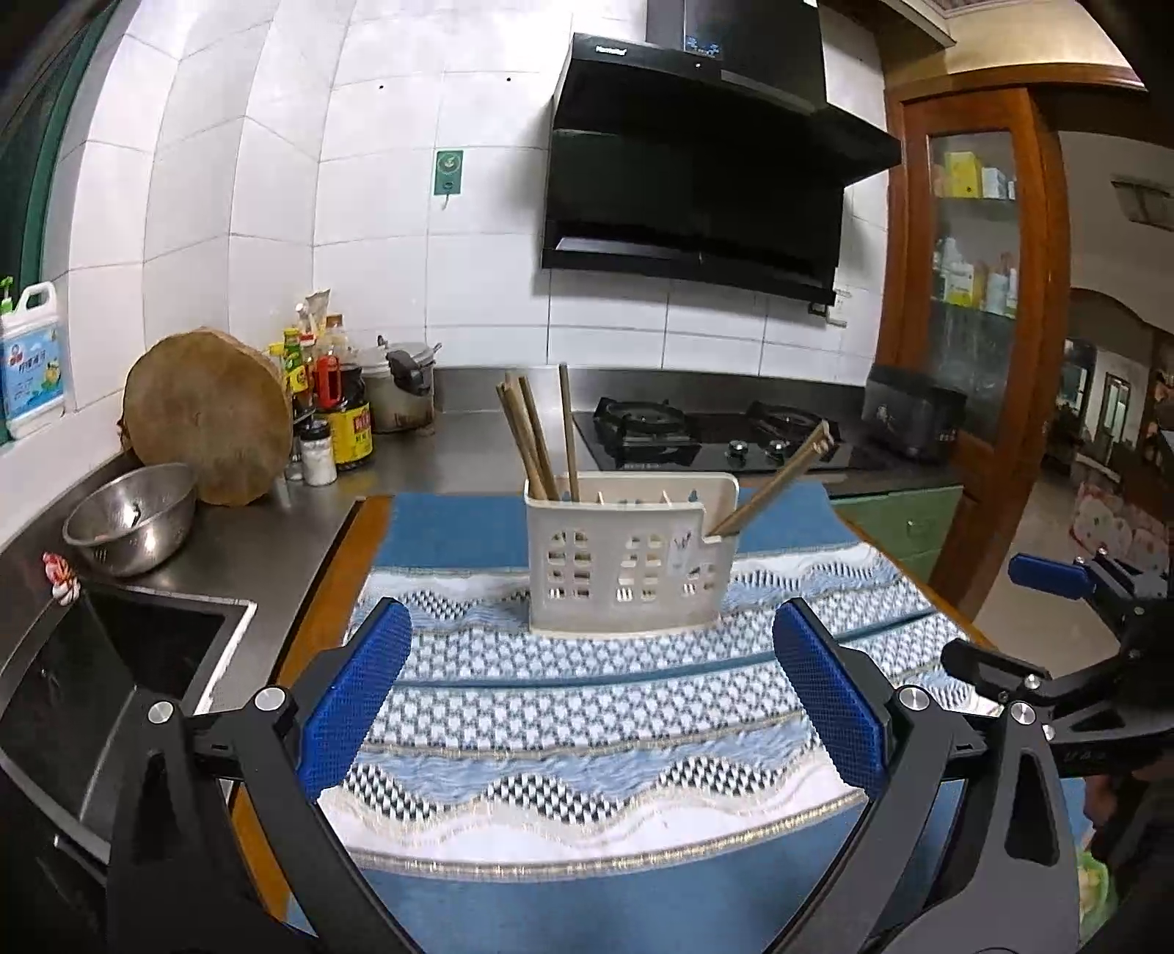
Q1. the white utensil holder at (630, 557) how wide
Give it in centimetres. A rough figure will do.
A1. 19 centimetres

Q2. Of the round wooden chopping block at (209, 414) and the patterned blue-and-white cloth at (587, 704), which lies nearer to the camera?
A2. The patterned blue-and-white cloth

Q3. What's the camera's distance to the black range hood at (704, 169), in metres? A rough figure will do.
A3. 0.97 metres

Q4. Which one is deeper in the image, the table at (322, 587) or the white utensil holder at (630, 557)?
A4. The table

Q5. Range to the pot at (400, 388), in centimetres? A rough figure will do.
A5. 89 centimetres

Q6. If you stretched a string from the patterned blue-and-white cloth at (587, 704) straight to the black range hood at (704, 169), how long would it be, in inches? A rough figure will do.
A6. 48 inches

